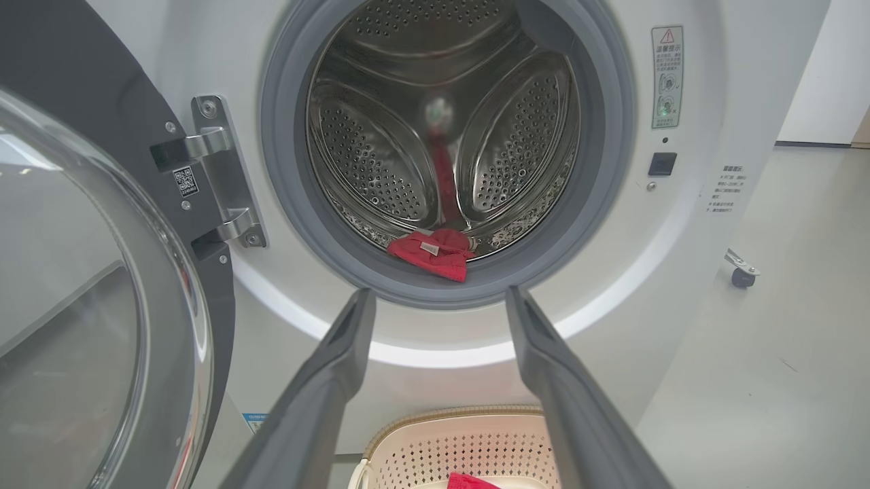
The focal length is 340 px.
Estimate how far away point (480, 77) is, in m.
0.50
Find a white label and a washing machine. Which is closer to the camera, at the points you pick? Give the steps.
White label: pixel (666, 34), depth ≈ 23.2 cm
Washing machine: pixel (267, 133), depth ≈ 26.4 cm
Compare the depths: 23.2 < 26.4
Answer: white label
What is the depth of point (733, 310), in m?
0.77
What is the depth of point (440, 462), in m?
0.42
